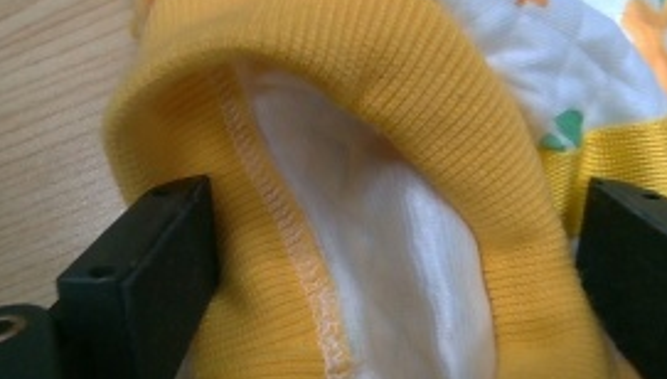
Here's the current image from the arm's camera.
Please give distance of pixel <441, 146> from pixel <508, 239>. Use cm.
1.8 cm
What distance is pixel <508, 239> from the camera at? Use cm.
7.8 cm
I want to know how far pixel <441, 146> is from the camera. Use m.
0.073 m
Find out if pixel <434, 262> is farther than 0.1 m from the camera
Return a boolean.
False
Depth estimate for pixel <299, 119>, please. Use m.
0.083 m
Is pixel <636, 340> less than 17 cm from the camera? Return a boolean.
True
